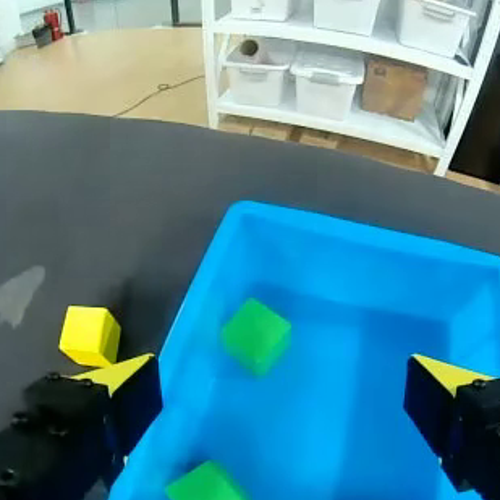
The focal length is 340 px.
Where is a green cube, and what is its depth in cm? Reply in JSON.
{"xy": [258, 332], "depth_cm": 18.2}
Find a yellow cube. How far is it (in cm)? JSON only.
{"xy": [88, 340], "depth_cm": 17.1}
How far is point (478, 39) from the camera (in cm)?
104.6
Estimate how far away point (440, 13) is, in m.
0.944
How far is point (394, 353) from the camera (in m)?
0.208
